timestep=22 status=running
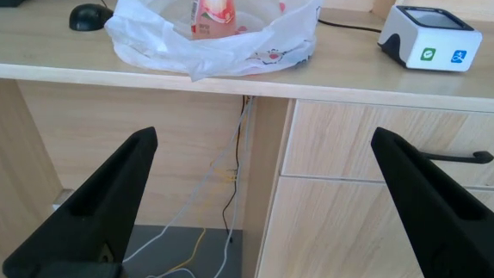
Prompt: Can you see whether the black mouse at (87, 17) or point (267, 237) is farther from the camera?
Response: point (267, 237)

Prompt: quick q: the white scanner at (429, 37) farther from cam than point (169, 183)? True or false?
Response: false

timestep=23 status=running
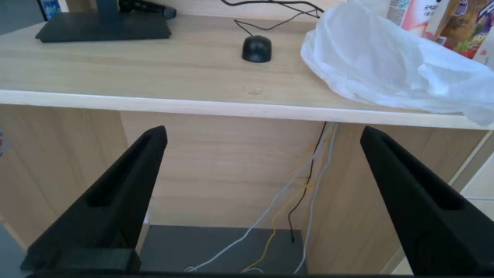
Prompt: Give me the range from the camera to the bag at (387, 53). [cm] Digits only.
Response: 27.7

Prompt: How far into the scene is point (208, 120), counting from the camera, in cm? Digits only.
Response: 84.6

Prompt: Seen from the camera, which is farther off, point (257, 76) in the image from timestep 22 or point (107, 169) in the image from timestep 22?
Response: point (257, 76) in the image from timestep 22

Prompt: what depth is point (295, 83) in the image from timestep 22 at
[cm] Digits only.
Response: 35.6

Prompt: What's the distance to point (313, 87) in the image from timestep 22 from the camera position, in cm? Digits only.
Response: 35.5

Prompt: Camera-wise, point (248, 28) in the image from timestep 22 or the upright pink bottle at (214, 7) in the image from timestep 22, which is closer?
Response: upright pink bottle at (214, 7) in the image from timestep 22

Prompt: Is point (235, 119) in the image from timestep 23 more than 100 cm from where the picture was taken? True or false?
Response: false

